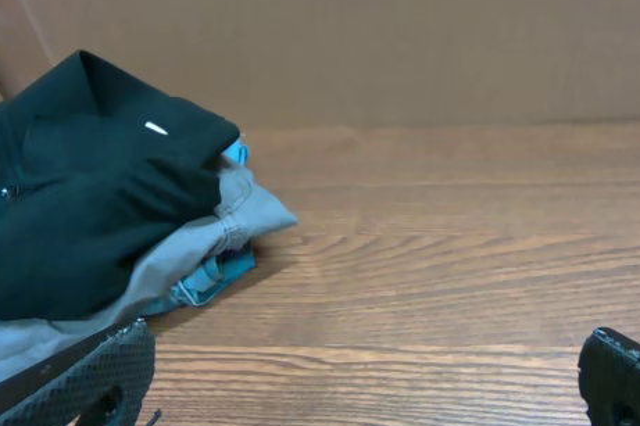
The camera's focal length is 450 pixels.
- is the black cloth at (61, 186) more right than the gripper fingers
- No
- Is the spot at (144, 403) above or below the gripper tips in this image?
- Below
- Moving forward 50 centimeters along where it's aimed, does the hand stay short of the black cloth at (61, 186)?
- No
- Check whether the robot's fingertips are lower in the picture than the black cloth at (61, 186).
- Yes
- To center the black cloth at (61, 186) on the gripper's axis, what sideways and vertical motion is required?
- Left by 19.9 centimeters; down by 5.5 centimeters
